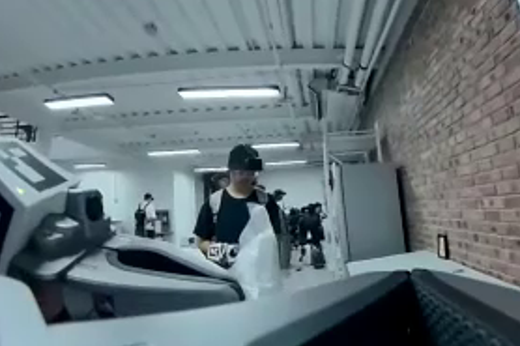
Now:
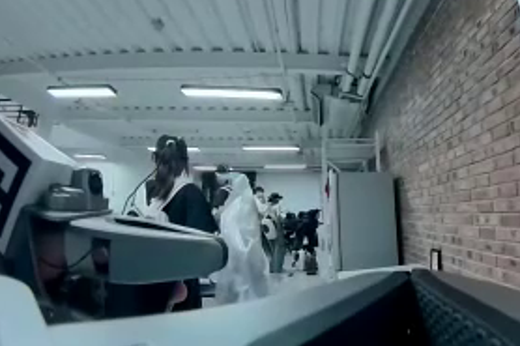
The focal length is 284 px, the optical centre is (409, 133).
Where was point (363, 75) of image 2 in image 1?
[360, 67]
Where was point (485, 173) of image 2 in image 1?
[487, 157]
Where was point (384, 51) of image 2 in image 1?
[380, 42]
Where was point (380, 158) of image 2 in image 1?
[381, 148]
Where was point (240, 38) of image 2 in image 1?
[234, 37]
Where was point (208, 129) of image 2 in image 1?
[207, 131]
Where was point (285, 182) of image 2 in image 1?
[287, 178]
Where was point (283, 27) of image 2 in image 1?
[277, 23]
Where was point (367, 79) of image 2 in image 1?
[364, 71]
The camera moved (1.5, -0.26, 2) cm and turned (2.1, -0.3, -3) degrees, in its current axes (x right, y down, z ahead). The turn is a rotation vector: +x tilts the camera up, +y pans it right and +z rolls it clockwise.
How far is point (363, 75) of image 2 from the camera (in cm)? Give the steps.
Same point in image 1: (360, 67)
Lens distortion: small
Without the rotation = (360, 67) rotated by (-2.1, 0.3, 3) degrees = (365, 76)
Shift in x = 365 - 363 = 2 px, too small to triangulate
Estimated depth ≈ 266.9 cm
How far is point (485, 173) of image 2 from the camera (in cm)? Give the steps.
Same point in image 1: (487, 157)
Lens distortion: small
Without the rotation = (487, 157) rotated by (-2.1, 0.3, 3) degrees = (487, 172)
Shift in x = 487 - 485 = 2 px, too small to triangulate
Estimated depth ≈ 114.1 cm
